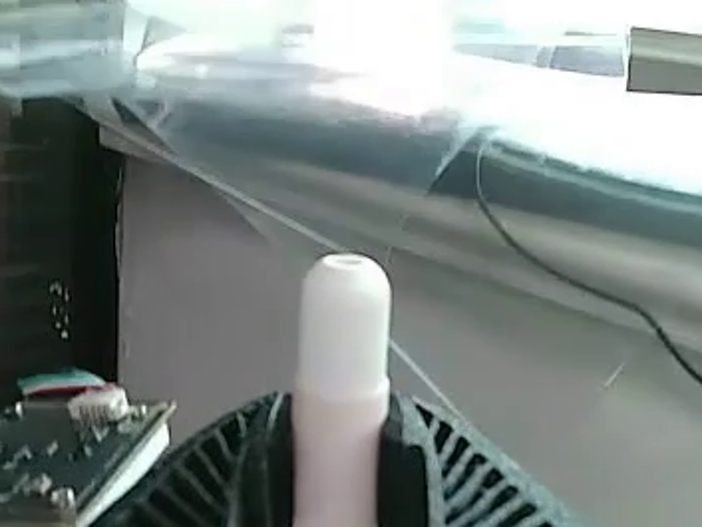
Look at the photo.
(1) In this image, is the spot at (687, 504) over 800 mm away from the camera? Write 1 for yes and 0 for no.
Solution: 0
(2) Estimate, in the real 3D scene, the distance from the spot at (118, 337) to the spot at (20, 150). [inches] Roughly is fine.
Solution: roughly 6 in
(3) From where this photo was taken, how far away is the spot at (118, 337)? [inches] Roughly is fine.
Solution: roughly 27 in
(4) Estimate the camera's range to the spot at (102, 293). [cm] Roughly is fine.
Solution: roughly 67 cm
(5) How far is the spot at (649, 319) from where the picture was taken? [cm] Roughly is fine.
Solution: roughly 36 cm
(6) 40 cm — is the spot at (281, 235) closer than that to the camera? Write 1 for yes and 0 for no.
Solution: 0
